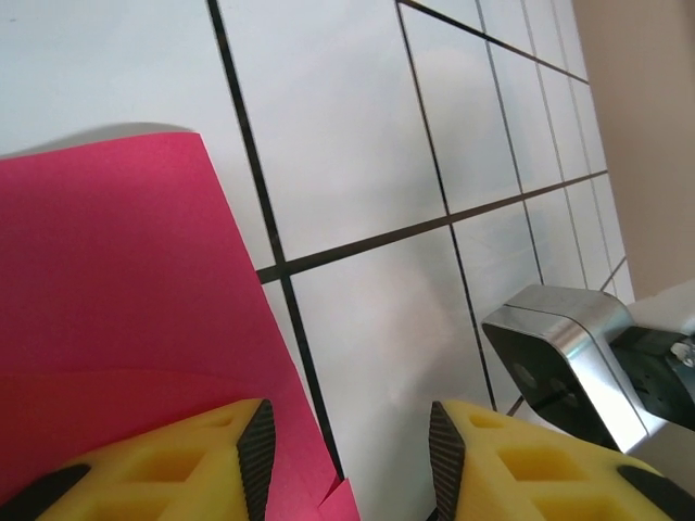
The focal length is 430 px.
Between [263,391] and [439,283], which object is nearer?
[263,391]

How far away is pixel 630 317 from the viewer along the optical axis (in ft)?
0.358

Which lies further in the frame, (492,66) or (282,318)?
(492,66)

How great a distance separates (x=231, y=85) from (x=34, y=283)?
0.069 m

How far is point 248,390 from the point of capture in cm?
10.3

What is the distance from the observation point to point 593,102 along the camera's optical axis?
52.2 cm

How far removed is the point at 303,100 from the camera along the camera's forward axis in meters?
0.134

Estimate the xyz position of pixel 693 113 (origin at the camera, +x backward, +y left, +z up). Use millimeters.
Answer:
(-476, -389, 168)

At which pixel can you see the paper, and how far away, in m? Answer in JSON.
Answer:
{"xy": [119, 304], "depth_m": 0.084}

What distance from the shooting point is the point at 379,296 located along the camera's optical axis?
14.7 centimetres

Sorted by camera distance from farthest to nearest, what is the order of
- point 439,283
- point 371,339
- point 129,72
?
point 439,283
point 371,339
point 129,72

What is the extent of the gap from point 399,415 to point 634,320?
77 mm

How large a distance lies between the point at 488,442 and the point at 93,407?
0.230ft

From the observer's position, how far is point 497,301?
217mm

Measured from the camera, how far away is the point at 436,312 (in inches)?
6.79

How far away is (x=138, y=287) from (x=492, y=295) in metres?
0.171

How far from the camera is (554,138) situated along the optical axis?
13.28 inches

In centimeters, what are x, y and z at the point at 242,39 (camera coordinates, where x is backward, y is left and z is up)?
(-11.9, 2.9, 6.2)
